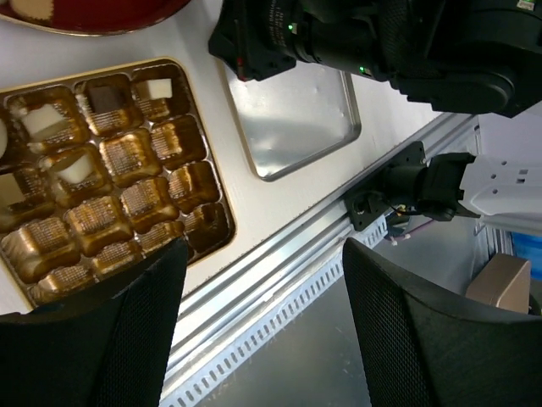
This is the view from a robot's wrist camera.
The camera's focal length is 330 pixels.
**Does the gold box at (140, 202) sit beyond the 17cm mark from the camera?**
yes

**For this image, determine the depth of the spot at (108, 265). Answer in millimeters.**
~314mm

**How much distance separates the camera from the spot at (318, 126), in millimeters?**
~449mm

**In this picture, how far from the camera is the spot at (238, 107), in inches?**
~14.9in

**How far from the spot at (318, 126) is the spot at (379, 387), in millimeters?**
~384mm

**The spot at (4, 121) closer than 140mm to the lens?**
no

